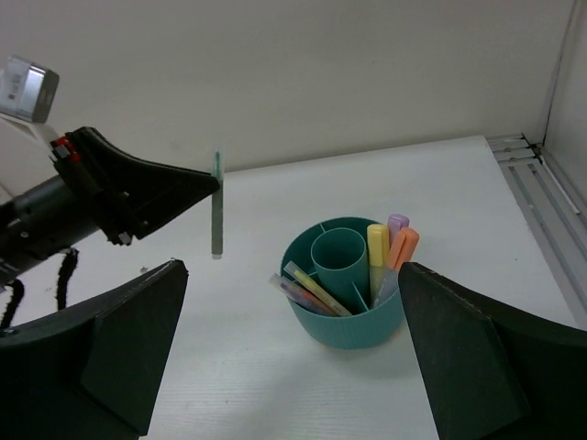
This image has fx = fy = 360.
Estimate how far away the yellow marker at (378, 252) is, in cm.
38.7
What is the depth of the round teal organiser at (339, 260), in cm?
43.5
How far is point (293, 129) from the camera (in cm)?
70.3
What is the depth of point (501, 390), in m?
0.076
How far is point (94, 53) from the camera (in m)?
0.630
